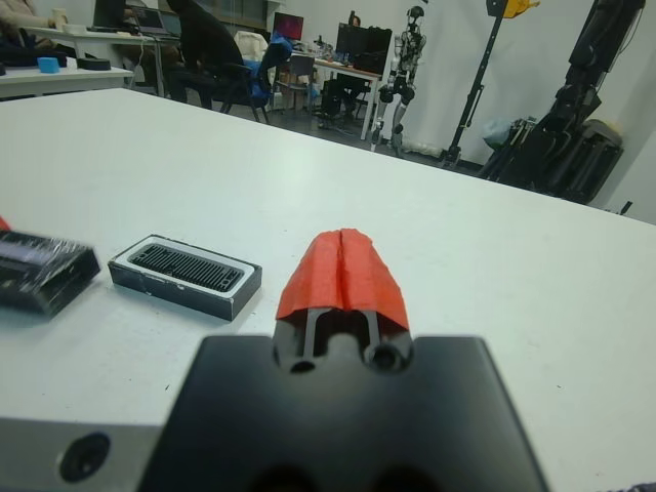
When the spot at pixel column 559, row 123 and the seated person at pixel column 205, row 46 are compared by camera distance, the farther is the seated person at pixel column 205, row 46.
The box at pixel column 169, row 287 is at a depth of 0.2 meters.
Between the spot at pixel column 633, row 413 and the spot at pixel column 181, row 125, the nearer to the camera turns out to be the spot at pixel column 633, row 413.
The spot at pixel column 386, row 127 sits 3.2 meters from the camera.
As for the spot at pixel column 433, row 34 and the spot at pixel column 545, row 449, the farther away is the spot at pixel column 433, row 34.
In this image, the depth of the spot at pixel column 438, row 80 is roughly 3.0 meters.
